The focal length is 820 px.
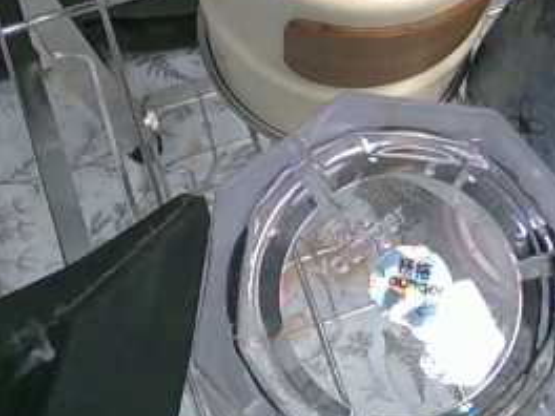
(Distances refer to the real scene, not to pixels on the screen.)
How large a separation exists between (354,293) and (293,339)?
0.040 ft

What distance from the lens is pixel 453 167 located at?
13.5 cm

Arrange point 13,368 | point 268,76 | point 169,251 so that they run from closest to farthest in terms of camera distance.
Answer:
point 13,368 → point 169,251 → point 268,76

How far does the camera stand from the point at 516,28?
184mm

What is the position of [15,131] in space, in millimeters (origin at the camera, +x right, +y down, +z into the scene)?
(-173, -53, 577)

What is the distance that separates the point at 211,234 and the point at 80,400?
0.142 ft

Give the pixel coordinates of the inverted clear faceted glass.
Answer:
(398, 326)

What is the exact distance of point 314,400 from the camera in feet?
0.44

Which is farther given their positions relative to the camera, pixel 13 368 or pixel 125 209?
pixel 125 209

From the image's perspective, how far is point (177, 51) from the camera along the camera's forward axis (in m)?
0.58

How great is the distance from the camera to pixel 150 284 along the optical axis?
4.81 inches

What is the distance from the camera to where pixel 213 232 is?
13.8cm

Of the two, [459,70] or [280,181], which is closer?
[280,181]

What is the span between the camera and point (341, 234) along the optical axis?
137 millimetres

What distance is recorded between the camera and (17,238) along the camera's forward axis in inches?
22.19

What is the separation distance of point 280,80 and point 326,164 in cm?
5.4

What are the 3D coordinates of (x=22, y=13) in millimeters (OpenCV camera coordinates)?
(-70, -54, 234)
